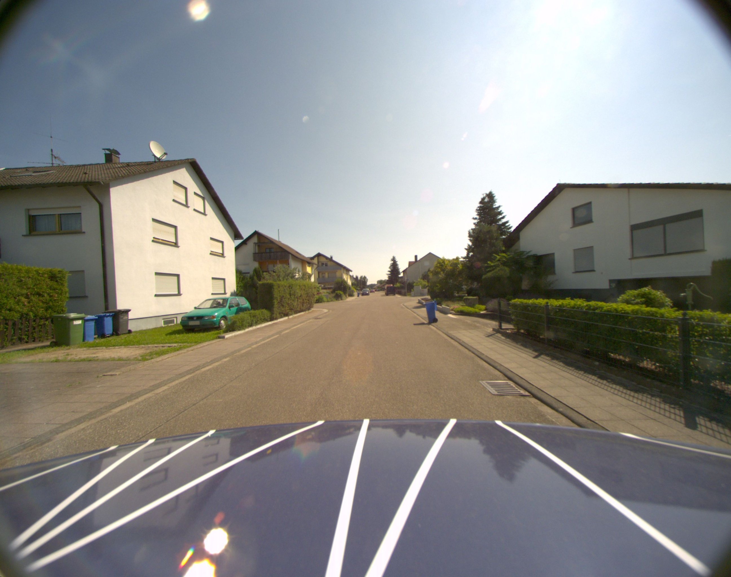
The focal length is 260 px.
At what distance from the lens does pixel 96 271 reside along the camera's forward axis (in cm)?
1120

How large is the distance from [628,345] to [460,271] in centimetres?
1583

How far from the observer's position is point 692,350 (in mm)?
3248

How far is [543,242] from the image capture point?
58.3ft

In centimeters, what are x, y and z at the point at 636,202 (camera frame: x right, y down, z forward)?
(1291, -426, 1230)

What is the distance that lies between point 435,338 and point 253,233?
36.9 meters

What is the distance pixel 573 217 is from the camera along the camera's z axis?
15541 mm

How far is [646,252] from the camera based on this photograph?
39.4 feet

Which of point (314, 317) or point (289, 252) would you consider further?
point (289, 252)

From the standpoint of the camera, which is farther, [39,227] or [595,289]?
[595,289]

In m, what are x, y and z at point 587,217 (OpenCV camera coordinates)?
(12.74, -4.25, 14.85)

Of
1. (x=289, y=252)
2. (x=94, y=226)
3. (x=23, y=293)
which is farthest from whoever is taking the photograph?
(x=289, y=252)

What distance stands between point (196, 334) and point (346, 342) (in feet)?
23.8

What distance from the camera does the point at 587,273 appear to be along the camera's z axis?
1478cm

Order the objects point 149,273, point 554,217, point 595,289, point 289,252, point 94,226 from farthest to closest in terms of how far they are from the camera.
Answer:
1. point 289,252
2. point 554,217
3. point 595,289
4. point 149,273
5. point 94,226

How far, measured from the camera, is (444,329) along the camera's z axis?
9.72m

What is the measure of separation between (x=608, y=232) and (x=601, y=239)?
1.65 feet

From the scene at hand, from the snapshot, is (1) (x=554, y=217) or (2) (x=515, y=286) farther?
(1) (x=554, y=217)

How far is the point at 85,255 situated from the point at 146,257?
205 centimetres

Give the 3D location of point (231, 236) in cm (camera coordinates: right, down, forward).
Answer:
(-1100, -441, 2079)

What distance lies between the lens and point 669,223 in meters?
11.1

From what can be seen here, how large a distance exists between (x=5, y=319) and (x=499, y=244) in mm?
24866

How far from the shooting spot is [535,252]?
18.4 metres
